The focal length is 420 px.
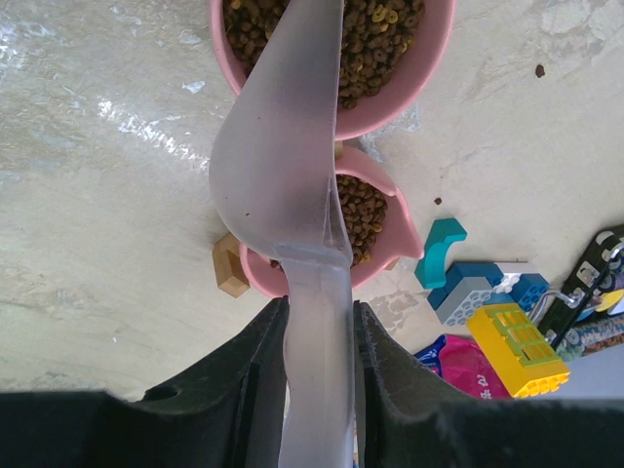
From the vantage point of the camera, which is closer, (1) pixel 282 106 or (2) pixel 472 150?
(1) pixel 282 106

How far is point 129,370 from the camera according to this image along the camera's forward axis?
42.1 centimetres

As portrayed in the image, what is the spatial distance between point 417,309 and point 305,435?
411 mm

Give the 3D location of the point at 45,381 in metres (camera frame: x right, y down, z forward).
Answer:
(-0.243, 0.135, 0.398)

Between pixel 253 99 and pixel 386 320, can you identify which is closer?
pixel 253 99

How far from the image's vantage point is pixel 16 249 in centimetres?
30.0

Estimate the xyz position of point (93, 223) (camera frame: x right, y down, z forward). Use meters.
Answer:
(-0.152, -0.007, 0.304)

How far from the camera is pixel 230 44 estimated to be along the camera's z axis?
0.694 ft

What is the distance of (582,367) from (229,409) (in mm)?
957

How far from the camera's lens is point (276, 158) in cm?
15.4

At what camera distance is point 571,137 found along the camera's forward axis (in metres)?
0.38

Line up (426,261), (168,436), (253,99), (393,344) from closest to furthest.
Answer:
(168,436)
(393,344)
(253,99)
(426,261)

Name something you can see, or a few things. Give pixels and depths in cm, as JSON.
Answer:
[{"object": "pale plastic scoop", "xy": [280, 175], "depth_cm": 15.6}]

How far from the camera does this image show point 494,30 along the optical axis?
0.29 meters

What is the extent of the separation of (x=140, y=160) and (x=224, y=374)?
0.763 feet

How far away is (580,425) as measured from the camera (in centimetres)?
3.1

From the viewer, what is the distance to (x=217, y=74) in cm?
26.0

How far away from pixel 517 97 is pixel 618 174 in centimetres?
21.0
